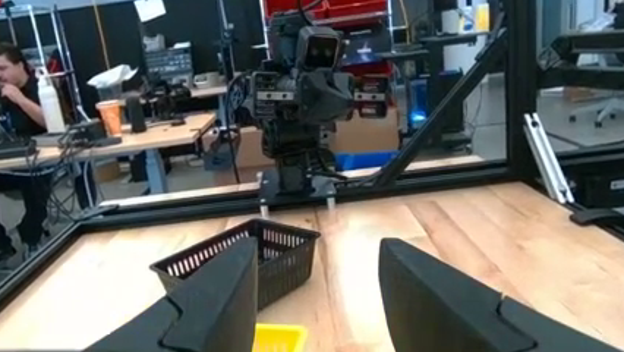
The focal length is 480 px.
Along the optical axis, the surface at column 488, row 217 lies beyond the surface at column 542, row 299 by twenty centimetres.
The range from the camera to the surface at column 107, row 134 is two hundred nineteen centimetres.
When the surface at column 240, row 250 and the surface at column 328, row 294 are compared by distance to the camera, the closer is the surface at column 240, row 250.
From the look of it, the surface at column 523, row 194 is seventy-two centimetres from the camera.
The surface at column 542, row 299 and the surface at column 240, row 250 are forty-three centimetres apart.
Seen from the camera, the surface at column 119, row 277 lies at a depth of fifty-nine centimetres.
